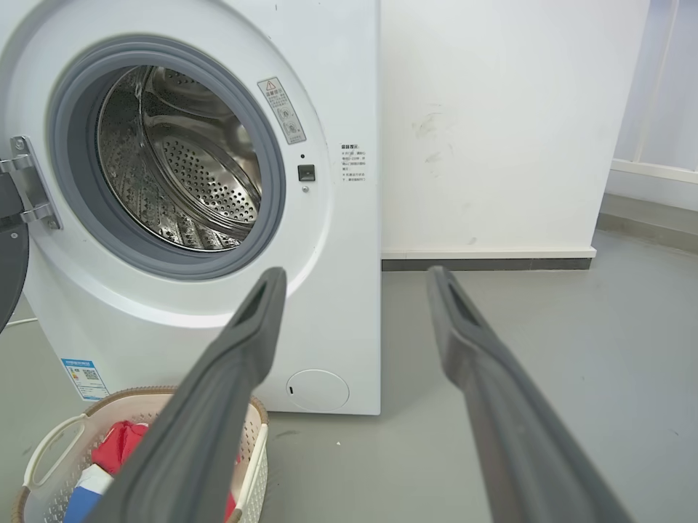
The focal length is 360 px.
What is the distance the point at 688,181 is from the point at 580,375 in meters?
1.053

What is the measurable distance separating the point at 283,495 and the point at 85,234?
20.45 inches

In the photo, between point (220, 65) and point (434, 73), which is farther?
point (434, 73)

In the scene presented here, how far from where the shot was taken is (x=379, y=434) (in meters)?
0.665

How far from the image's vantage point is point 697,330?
847mm

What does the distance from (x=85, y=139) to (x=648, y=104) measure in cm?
170.4

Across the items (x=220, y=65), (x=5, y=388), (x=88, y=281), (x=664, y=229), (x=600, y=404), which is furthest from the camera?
(x=664, y=229)

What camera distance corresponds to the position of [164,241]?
62.7cm

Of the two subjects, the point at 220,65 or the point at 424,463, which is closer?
the point at 220,65

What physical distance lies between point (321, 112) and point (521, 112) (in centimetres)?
75.2

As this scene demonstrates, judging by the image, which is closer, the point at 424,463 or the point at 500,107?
the point at 424,463

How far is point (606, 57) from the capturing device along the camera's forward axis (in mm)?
863

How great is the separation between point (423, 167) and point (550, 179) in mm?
365

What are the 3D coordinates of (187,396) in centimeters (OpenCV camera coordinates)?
(-3.1, 2.6, 6.9)

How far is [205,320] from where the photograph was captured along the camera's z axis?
0.597 metres

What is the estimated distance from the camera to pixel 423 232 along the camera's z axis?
112.8cm

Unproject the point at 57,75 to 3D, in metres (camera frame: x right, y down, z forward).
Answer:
(-0.378, -0.242, 0.449)

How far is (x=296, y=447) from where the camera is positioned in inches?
25.46

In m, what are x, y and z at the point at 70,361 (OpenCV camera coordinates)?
(-0.527, 0.189, 0.666)

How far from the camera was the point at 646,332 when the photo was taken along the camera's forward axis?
2.826ft

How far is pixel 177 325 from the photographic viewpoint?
0.597 metres

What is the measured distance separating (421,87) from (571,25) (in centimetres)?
38.0

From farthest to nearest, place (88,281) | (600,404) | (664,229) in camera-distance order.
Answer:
(664,229) → (600,404) → (88,281)
